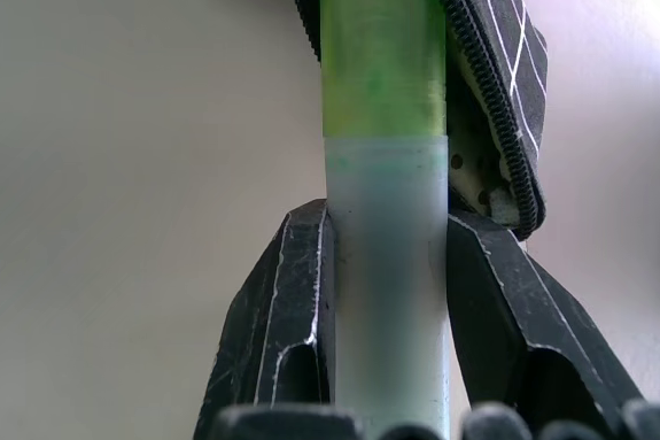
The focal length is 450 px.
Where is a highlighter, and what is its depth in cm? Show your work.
Location: (382, 179)
Endpoints: (328, 203), (447, 200)
Size in pixels = √((447 − 328)² + (203 − 200)²) = 119 px
Actual size ≈ 2.3 cm
Depth = focal length × actual size ÷ size in pixels = 450 × 2.3 ÷ 119 = 8.7 cm
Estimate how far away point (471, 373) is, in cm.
7.2
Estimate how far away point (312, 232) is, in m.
0.079
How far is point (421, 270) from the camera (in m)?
0.087
